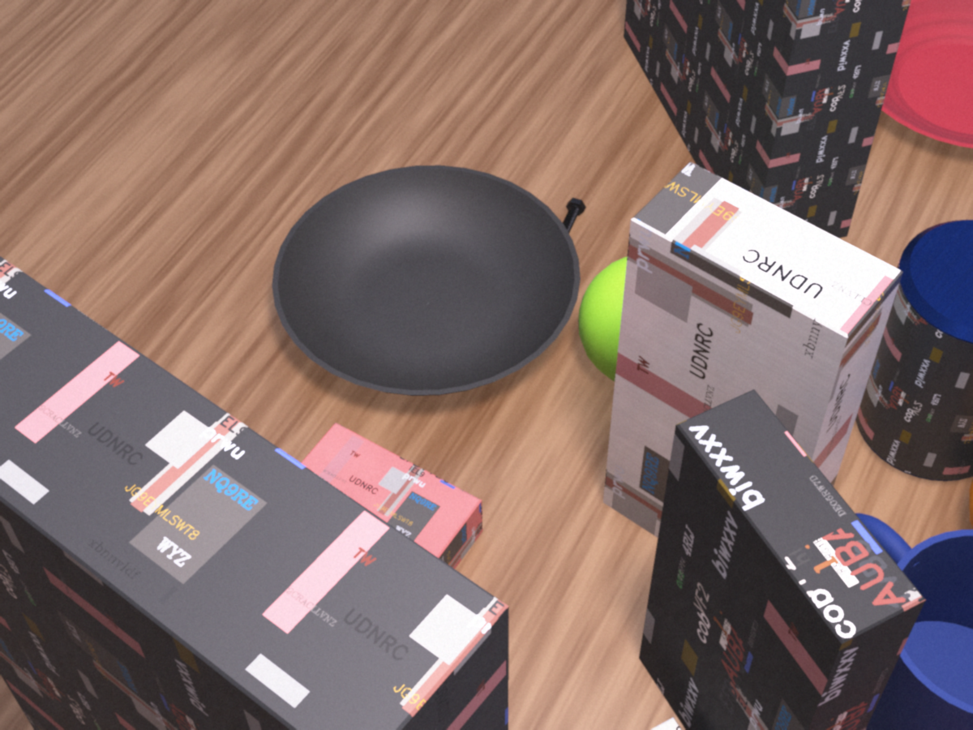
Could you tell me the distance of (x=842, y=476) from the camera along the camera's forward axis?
693mm

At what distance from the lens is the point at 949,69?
0.870 metres

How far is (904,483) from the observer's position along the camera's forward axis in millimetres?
690

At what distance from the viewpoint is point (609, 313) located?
68.8 cm

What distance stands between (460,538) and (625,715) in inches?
4.20

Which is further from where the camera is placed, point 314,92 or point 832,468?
point 314,92

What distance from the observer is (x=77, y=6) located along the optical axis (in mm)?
923

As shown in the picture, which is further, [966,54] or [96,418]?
[966,54]

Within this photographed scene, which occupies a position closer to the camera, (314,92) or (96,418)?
(96,418)

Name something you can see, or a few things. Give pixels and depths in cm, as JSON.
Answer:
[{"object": "box", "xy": [736, 329], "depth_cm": 53.4}, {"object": "bowl", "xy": [426, 280], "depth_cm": 76.8}]

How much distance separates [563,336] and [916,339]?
0.191 meters

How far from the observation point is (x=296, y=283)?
2.451ft

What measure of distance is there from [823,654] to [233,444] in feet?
0.675

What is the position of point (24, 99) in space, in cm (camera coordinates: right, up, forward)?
(-27.9, 16.0, 86.8)

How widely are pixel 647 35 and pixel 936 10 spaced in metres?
0.187

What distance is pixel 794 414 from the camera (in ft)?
1.785

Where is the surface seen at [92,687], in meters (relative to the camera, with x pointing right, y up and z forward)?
(-0.123, -0.101, 0.450)

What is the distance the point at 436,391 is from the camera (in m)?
0.690
